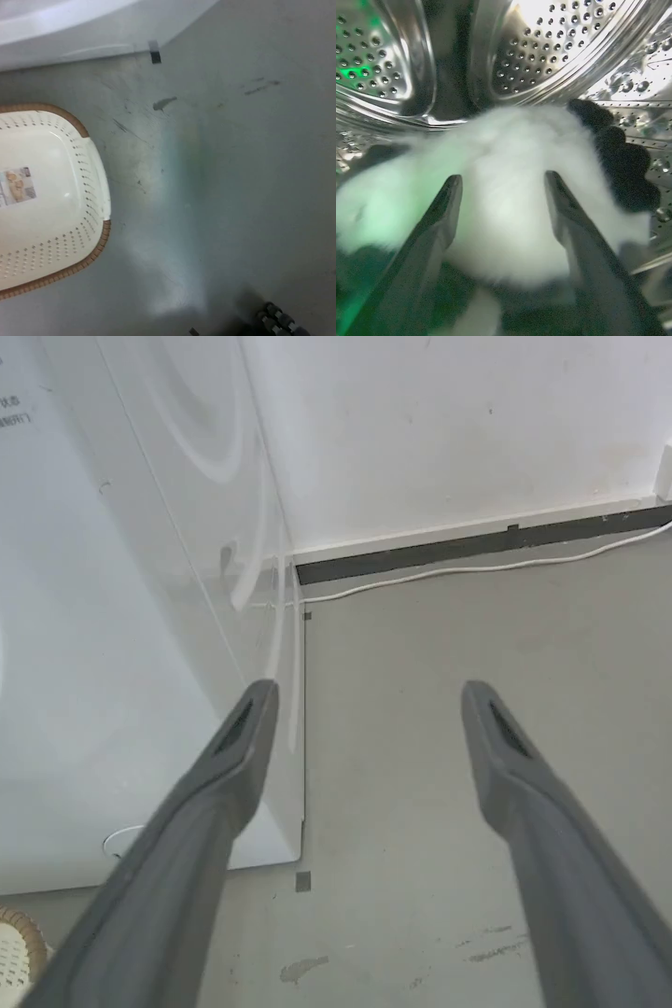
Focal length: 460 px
[request] Which lies at a shorter distance from the camera: the grey floor at (602, 643) or the spot at pixel (130, 614)?
[reply] spot at pixel (130, 614)
[request] Which lies at a shorter distance from the camera: the dark baseboard at (538, 533) or the white wall at (463, 421)?
[reply] white wall
[request] Which lies at a shorter distance from the camera: the spot at pixel (478, 699) or the spot at pixel (353, 754)?
[reply] spot at pixel (478, 699)
